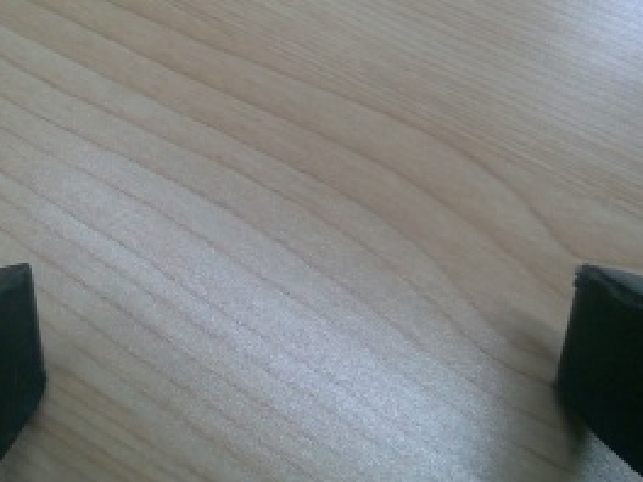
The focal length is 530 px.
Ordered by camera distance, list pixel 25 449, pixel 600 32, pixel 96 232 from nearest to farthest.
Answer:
pixel 25 449, pixel 96 232, pixel 600 32

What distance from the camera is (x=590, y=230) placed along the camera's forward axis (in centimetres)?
11.8

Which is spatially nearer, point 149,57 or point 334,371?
point 334,371

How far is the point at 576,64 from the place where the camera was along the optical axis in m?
0.141

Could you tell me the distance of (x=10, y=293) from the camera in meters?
0.069

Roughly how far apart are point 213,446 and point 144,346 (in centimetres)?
2.2

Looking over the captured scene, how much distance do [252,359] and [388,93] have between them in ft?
0.236

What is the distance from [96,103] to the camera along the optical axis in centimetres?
11.9

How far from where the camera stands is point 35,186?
0.107 m

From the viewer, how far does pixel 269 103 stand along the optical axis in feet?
0.409

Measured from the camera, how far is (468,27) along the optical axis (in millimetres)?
143

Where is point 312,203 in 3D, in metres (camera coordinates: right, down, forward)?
(-0.002, -0.008, 0.113)

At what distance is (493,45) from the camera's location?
141 mm

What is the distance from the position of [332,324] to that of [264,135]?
4.7 cm

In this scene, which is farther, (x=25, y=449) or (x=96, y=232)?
(x=96, y=232)

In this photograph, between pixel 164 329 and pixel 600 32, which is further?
pixel 600 32

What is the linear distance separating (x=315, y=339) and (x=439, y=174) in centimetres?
4.7

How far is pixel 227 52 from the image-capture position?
131 mm

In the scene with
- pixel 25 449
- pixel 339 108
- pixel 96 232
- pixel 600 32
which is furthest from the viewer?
pixel 600 32

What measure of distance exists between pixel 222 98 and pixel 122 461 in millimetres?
82

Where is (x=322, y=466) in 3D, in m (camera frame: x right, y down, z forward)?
(0.000, 0.038, 0.090)

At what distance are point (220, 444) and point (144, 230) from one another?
4.5cm

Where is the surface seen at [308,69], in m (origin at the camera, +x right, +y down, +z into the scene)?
(-0.004, -0.042, 0.131)
